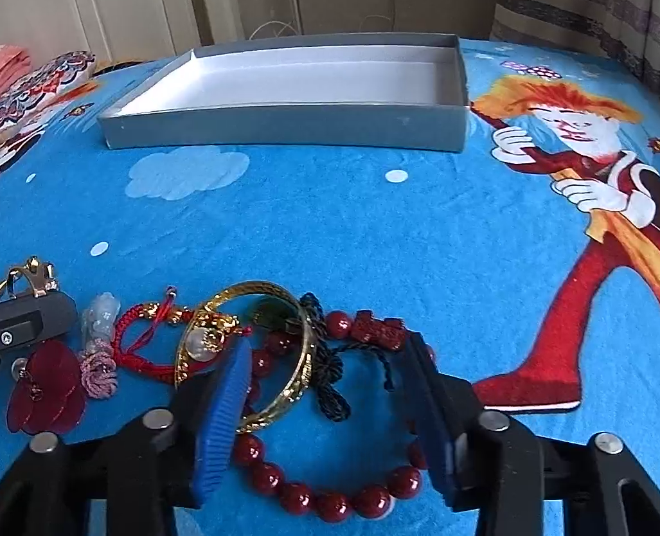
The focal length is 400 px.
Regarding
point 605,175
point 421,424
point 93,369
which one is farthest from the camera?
point 605,175

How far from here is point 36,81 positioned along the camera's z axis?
66.5cm

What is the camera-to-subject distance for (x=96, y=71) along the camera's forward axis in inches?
34.24

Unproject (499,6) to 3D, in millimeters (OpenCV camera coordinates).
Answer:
(302, -455, 540)

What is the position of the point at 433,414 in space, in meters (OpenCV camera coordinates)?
(0.023, 0.033, 0.083)

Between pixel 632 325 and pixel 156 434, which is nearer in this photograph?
pixel 156 434

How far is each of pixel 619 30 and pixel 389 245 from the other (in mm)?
482

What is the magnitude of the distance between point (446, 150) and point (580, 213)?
9.2 centimetres

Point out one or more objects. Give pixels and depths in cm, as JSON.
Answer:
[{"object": "red petal charm", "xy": [50, 386], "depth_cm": 12.7}]

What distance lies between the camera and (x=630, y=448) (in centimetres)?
10.4

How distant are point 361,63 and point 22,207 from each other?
343 millimetres

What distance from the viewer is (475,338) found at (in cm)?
14.8

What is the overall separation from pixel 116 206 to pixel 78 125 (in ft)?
0.724

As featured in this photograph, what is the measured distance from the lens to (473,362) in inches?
5.56

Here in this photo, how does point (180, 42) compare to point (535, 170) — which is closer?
point (535, 170)

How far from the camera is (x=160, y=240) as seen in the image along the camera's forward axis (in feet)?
0.682

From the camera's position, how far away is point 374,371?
0.472ft

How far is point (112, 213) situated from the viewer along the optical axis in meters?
0.234
